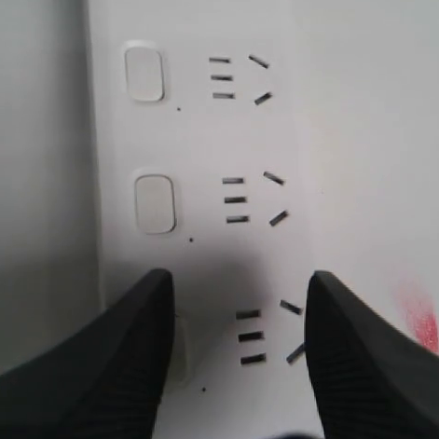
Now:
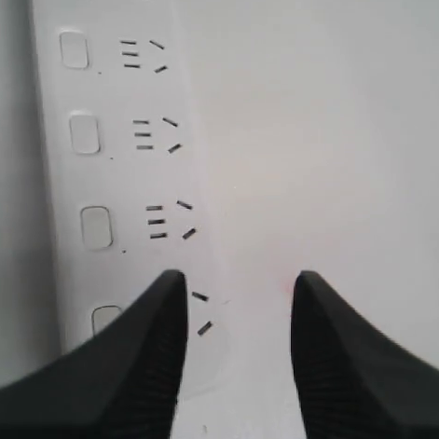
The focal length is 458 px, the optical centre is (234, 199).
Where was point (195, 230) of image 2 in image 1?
[286, 214]
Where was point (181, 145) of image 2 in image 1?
[271, 95]
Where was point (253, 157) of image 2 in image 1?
[357, 119]
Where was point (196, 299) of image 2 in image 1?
[285, 311]
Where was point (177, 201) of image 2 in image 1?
[264, 173]
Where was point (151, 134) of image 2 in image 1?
[232, 78]
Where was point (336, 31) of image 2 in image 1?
out of view
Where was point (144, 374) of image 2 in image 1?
on the gripper
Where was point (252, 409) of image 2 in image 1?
out of view
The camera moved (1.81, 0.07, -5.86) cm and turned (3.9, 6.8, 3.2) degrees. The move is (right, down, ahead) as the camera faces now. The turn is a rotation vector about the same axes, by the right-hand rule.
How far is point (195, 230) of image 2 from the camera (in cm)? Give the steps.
Match in image 1: (286, 214)
Lens distortion: small
Without the rotation = (286, 214) rotated by (-3.9, -6.8, -3.2) degrees = (233, 244)
Shift in x = 233 - 195 = 38 px
Pixels from centre = 233 - 234 = -1 px
Depth = (focal length · move right - pixels from centre · move ahead) / shift = (458 · 1.81 - (-1) · (-5.86)) / 38 = (828.98 - 5.86) / 38 = 823.12 / 38 = 21.7 cm
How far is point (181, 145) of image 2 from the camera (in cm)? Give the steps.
Match in image 1: (271, 95)
Lens distortion: small
Without the rotation = (271, 95) rotated by (-3.9, -6.8, -3.2) degrees = (212, 127)
Shift in x = 212 - 181 = 31 px
Pixels from centre = 212 - 234 = -22 px
Depth = (focal length · move right - pixels from centre · move ahead) / shift = (458 · 1.81 - (-22) · (-5.86)) / 31 = (828.98 - 128.92) / 31 = 700.06 / 31 = 22.6 cm
